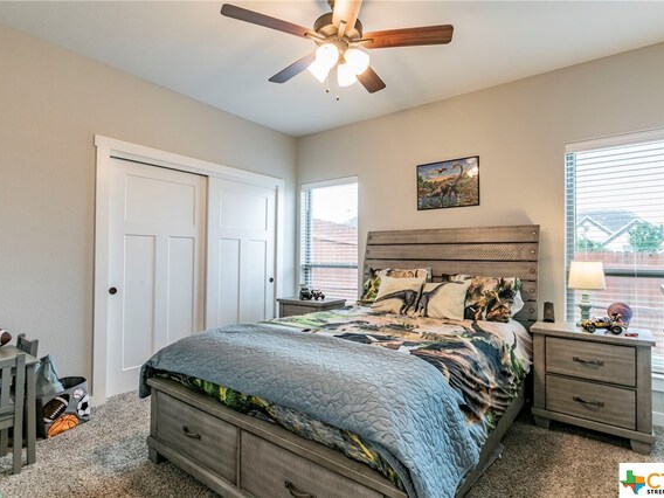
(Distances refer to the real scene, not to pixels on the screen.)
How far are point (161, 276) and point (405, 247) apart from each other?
2400 mm

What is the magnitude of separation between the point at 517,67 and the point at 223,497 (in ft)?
11.6

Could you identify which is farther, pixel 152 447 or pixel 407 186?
pixel 407 186

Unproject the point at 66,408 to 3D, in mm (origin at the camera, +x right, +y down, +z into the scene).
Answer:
(-1825, 1098, 2530)

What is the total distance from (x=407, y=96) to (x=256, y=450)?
3194 mm

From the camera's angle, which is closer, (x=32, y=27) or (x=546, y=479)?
(x=546, y=479)

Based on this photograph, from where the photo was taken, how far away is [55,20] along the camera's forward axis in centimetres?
250

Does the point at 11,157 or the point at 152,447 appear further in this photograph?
the point at 11,157

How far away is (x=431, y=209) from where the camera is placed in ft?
11.7

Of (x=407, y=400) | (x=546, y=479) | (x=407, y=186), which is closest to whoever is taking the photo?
(x=407, y=400)

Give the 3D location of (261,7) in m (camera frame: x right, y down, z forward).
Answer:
(-0.45, -1.54, 2.28)

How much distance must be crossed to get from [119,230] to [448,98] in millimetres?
3280

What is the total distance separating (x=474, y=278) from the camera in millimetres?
2963

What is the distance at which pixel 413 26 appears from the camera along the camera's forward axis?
2361 millimetres

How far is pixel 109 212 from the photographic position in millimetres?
3085

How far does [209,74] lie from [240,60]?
40 centimetres

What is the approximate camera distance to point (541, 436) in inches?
90.7

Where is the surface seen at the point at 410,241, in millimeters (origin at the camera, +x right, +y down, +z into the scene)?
(808, -78, 3569)

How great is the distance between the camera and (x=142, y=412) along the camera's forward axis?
2816mm

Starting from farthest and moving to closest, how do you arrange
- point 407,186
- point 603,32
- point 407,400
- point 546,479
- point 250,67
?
point 407,186 → point 250,67 → point 603,32 → point 546,479 → point 407,400

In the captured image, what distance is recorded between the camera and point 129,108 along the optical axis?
3182 millimetres

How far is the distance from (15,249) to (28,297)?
35 centimetres

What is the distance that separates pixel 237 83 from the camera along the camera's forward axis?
3279 millimetres
